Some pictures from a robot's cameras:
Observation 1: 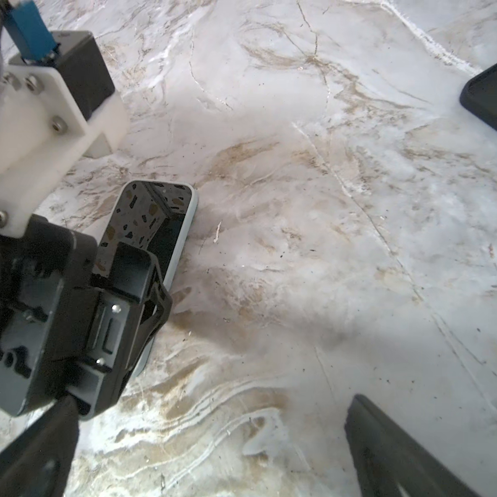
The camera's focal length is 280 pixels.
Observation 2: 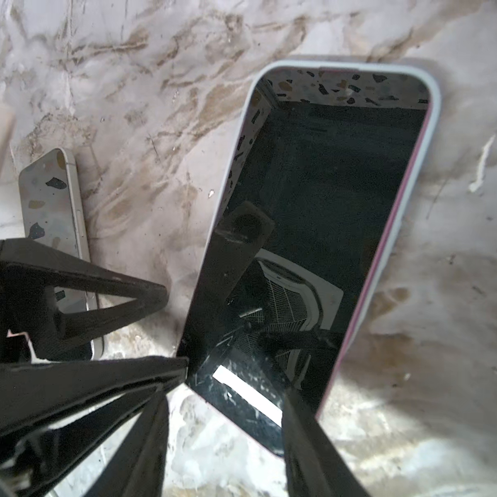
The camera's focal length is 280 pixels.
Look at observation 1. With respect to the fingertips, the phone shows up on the left side of the frame.
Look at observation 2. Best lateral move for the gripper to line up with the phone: right.
